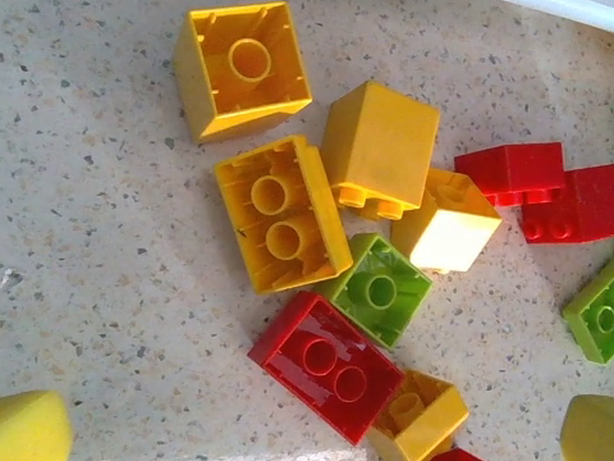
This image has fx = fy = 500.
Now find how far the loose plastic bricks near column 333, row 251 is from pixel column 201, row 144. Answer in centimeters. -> Around 6.5 centimeters.
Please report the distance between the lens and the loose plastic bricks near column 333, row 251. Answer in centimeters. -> Around 16.2 centimeters.
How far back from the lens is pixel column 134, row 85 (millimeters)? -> Around 176 millimeters.
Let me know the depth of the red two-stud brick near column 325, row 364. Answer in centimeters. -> Around 17.5 centimeters.
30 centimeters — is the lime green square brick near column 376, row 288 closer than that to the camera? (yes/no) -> Yes.
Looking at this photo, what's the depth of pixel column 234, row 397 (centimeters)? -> Around 18.5 centimeters.
